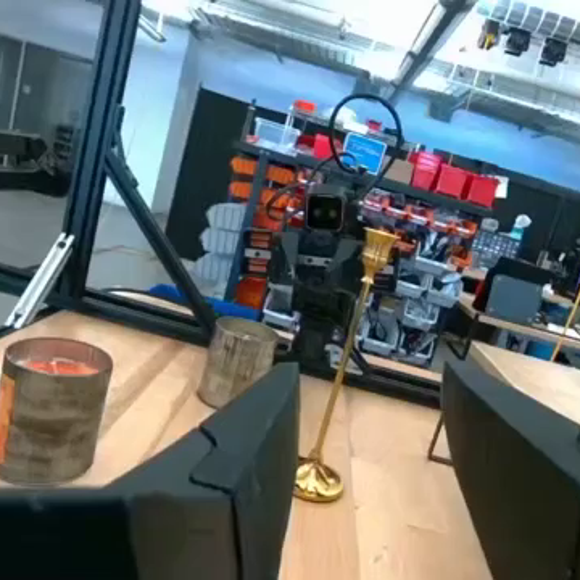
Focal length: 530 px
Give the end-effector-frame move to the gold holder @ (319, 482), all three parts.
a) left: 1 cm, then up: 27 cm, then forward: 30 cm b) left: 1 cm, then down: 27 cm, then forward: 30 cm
b

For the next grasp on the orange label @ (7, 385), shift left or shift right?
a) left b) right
a

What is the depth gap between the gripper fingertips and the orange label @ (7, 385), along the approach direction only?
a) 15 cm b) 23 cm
b

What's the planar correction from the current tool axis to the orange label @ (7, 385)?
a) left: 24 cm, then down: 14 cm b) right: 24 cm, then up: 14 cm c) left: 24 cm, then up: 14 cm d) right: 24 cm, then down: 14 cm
a

